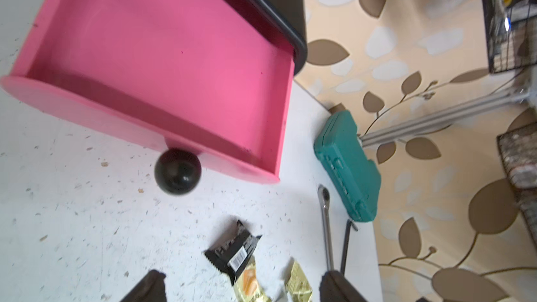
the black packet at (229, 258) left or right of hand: Left
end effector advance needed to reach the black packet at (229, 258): 5.1 inches
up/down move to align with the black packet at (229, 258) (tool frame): 5.5 inches down
